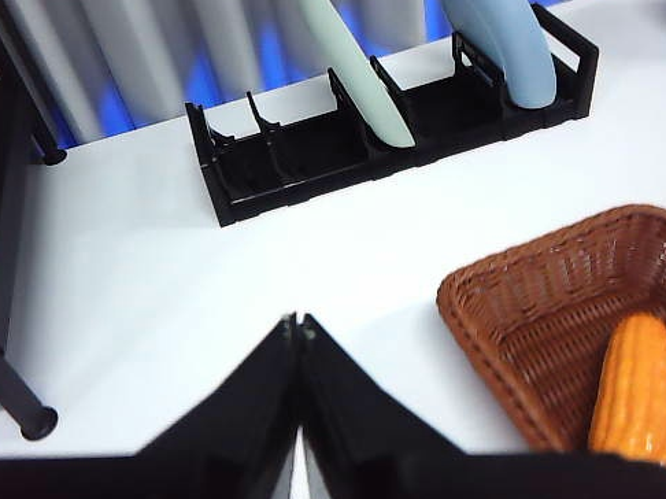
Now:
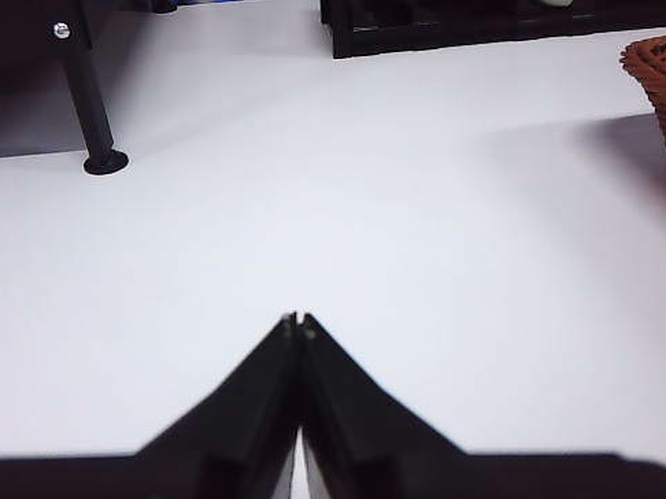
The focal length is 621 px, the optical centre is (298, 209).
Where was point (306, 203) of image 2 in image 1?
hidden
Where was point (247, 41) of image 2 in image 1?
[139, 204]
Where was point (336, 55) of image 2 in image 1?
[220, 223]
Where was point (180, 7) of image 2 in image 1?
[69, 151]
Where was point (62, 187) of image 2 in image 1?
hidden
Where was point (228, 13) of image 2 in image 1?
[116, 156]
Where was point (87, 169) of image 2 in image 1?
[25, 436]
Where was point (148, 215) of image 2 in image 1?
hidden
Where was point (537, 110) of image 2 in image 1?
[390, 286]
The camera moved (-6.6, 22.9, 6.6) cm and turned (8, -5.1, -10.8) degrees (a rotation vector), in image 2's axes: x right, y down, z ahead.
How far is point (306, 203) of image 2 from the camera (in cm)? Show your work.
Same point in image 1: hidden, so can't triangulate
Depth ≈ 36.5 cm
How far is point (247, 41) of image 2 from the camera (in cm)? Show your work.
Same point in image 1: (139, 204)
Lens distortion: small
With the camera's turn undone = (139, 204) rotated by (-8, 5.1, 10.8) degrees = (191, 266)
Shift in y = 266 − 41 = 225 px
Pixels from centre = 266 − 209 = 57 px
Depth = (focal length × move down − pixels from centre × move ahead) / shift = (621 × 22.9 − 57 × 6.6) / 225 = (14220.9 − 376.2) / 225 = 13844.7 / 225 = 61.5 cm
